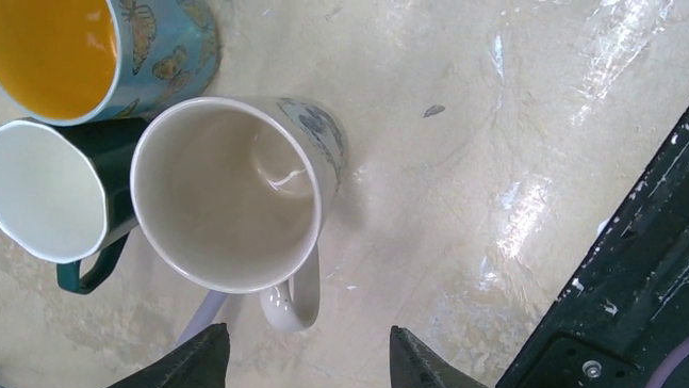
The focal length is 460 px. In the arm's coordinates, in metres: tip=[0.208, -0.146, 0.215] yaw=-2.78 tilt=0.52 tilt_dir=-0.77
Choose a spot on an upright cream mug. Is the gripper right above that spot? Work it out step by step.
Upright cream mug: at (225, 193)
Spot straight below the gripper: (385, 192)
Offset right in the picture ≈ -0.087 m
Offset up in the picture ≈ 0.013 m
Picture right, in the arm's axes = (cos(yaw), sin(yaw)) = (cos(-2.78), sin(-2.78)) = (-0.935, -0.354)
Picture up, in the arm's axes = (-sin(yaw), cos(yaw)) = (0.354, -0.935)
Move = offset right · picture right + offset up · picture up = -0.087 · (-0.935, -0.354) + 0.013 · (0.354, -0.935) = (0.086, 0.019) m
Goal = tip + move = (0.208, -0.146) + (0.086, 0.019) = (0.294, -0.127) m
Distance to move = √(0.086² + 0.019²) = 0.088 m
Lined up (within 0.02 m)? 0.088 ≥ 0.02, so no
